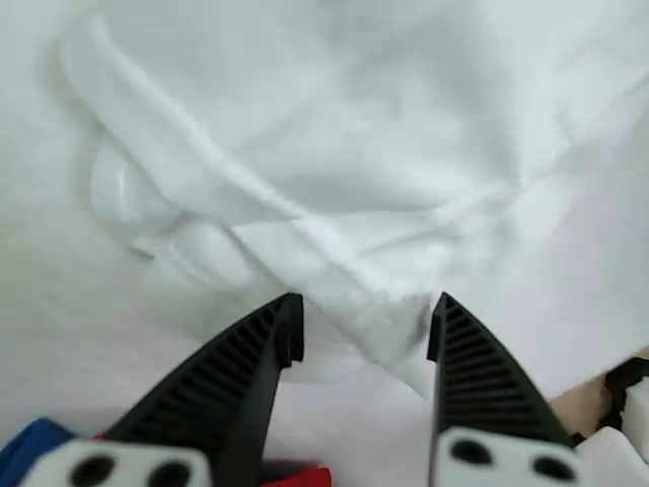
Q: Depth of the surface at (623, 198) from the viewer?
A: 15 centimetres
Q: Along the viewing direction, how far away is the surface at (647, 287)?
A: 17 centimetres
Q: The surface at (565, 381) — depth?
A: 19 centimetres
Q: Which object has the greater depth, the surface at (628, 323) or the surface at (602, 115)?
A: the surface at (628, 323)
